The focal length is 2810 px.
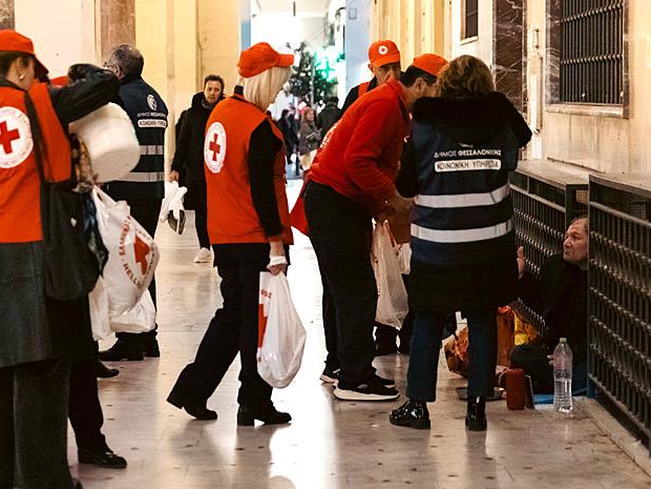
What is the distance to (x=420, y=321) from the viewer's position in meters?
13.3

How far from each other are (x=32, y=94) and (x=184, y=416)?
4.12 m

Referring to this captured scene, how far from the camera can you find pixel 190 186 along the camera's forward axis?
2422cm

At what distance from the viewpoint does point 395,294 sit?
625 inches

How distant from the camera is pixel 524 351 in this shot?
14.7 metres

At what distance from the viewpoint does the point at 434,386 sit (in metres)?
13.3

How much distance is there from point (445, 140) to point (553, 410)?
1808 mm

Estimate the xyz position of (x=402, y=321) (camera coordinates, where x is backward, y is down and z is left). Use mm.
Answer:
(-16975, 463, -466)

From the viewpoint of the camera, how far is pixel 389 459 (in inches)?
477

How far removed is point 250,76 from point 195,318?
7.87m

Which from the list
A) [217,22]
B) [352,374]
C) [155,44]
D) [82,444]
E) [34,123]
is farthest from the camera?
[217,22]

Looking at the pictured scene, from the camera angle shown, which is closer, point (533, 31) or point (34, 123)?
point (34, 123)

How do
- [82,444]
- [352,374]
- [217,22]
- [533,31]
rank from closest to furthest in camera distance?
[82,444] → [352,374] → [533,31] → [217,22]

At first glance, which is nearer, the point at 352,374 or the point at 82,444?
the point at 82,444

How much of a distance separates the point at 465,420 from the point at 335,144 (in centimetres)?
183

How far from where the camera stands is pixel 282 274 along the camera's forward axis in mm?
13262

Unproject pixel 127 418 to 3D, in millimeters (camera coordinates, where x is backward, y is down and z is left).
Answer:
(-13893, 857, 979)

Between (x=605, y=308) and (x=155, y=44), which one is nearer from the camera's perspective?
(x=605, y=308)

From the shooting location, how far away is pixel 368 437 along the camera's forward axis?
1295 centimetres

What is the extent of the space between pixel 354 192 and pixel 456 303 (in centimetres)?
161

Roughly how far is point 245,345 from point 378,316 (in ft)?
8.78

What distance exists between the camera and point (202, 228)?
90.8ft

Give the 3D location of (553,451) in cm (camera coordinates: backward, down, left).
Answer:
(-1232, 90, -100)
